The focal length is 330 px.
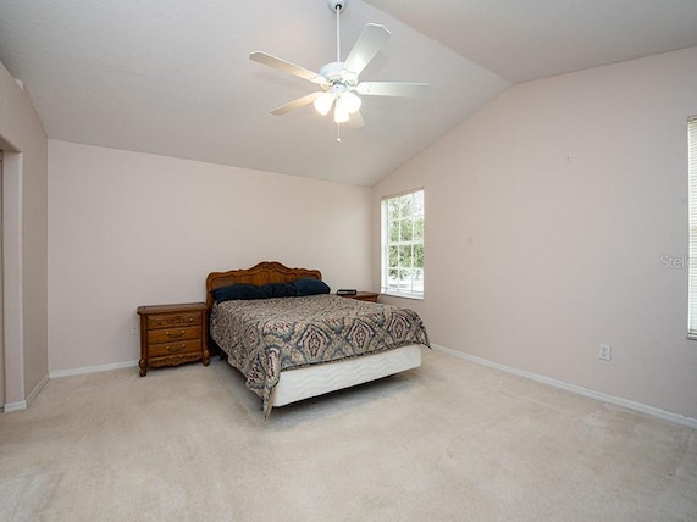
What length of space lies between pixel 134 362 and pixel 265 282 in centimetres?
178

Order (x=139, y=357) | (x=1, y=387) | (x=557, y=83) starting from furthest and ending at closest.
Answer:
(x=139, y=357)
(x=557, y=83)
(x=1, y=387)

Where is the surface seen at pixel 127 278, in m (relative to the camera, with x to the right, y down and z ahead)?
(-2.55, 0.20, 3.81)

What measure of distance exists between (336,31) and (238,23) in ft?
2.46

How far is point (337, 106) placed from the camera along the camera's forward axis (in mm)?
2309

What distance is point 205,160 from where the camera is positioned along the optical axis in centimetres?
421

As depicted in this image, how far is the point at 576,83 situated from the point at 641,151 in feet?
2.88

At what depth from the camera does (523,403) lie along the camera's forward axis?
293 centimetres

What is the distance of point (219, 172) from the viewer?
171 inches

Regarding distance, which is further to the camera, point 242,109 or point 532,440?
point 242,109

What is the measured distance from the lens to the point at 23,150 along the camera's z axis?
269 centimetres

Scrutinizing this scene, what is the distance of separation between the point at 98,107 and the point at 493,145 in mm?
4057

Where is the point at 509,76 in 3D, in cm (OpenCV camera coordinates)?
(161, -185, 338)

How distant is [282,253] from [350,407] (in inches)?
104

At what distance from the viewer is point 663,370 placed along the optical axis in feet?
8.83

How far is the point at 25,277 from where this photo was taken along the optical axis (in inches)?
108

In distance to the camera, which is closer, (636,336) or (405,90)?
(405,90)

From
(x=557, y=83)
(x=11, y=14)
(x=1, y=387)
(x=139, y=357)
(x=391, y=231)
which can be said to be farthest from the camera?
(x=391, y=231)

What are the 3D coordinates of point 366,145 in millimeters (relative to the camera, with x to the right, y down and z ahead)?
(234, -1510, 4385)

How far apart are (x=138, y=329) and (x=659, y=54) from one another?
5567 mm

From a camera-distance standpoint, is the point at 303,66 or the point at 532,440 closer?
the point at 532,440

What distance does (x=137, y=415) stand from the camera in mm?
2650

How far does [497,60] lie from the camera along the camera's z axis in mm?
3074
